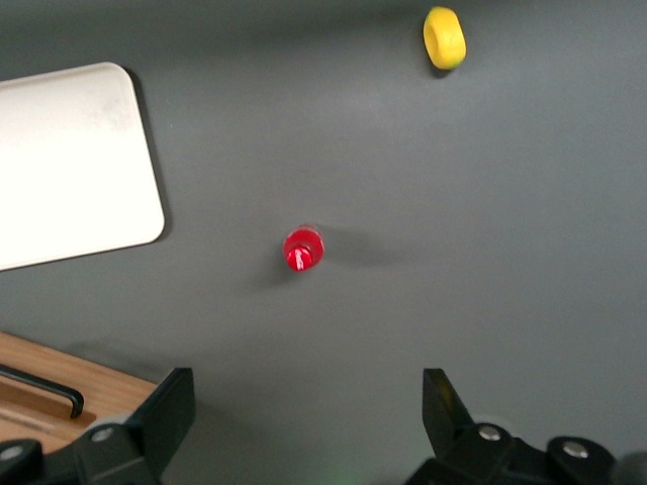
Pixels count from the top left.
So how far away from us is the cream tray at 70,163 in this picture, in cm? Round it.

The cream tray at 70,163 sits about 60 cm away.

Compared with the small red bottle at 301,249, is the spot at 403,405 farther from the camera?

Yes.

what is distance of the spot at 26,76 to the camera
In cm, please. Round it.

Somewhere near 58 cm.

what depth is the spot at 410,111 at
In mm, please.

Approximately 599 mm.

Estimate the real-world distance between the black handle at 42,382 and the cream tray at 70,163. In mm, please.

About 322 mm.

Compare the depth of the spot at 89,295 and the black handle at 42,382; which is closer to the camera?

Should be the black handle at 42,382.

